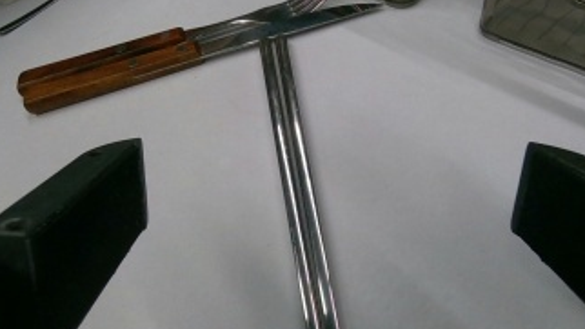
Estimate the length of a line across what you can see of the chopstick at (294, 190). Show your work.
True span: about 1.2 cm
Edge pixels: (283, 193), (314, 187)
Apparent span = sqrt((314 - 283)^2 + (193 - 187)^2) = 32 px
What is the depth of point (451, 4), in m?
0.224
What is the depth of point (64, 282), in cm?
6.4
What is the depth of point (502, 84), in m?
0.178
